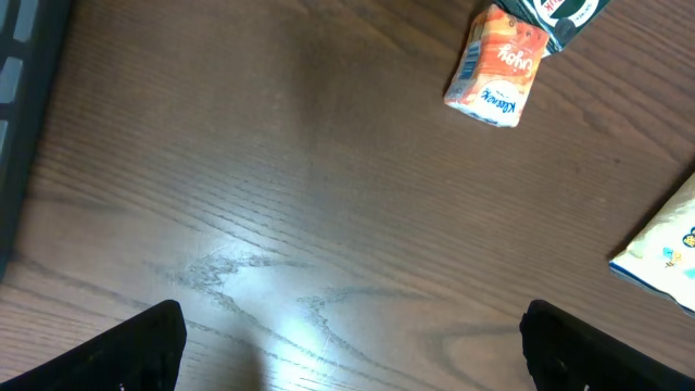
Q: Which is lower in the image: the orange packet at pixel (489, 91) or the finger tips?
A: the finger tips
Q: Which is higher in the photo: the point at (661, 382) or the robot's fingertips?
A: the robot's fingertips
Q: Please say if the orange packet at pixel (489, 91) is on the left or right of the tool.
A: right
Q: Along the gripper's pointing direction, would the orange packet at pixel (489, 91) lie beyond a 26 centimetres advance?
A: no
